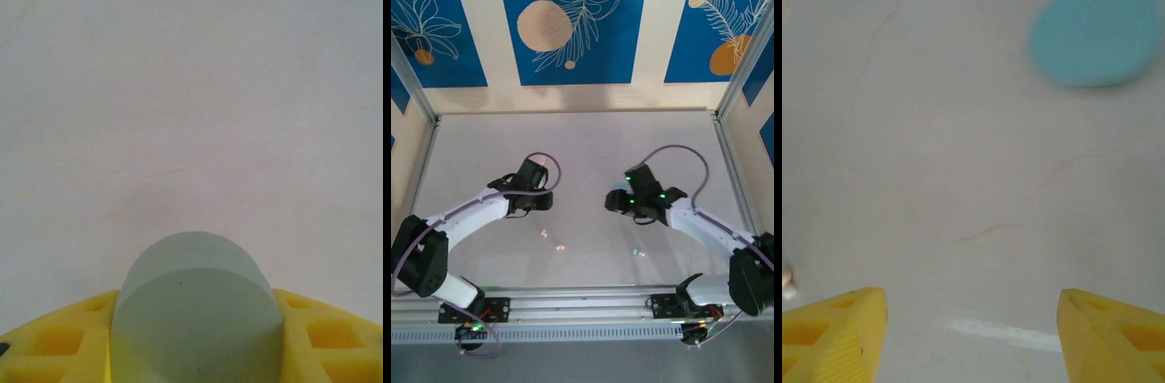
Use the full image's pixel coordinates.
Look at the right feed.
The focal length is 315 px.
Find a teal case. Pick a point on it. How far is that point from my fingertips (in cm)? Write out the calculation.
Where the fingertips would meet: at (972, 303), depth ≈ 9.4 cm
Teal case: at (1094, 39), depth ≈ 14.3 cm
Forward = object depth - fingertip depth = 14.3 - 9.4 = 4.9 cm
Right of the fingertips ≈ 5.7 cm
Down from the fingertips ≈ -10.3 cm
Distance = √(forward² + right² + down²) = √(4.9² + 5.7² + (-10.3)²) = 12.8 cm
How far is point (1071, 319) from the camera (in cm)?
8.3
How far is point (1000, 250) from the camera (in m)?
0.193
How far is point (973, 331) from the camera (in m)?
0.203
